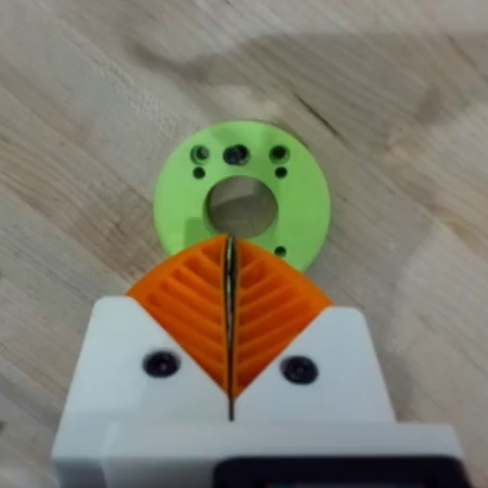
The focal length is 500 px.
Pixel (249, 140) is 2.0 centimeters above the table.
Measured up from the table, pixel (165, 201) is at 1.8 centimeters.
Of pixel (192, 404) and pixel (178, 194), pixel (178, 194) is lower.
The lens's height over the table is 25.6 centimeters.
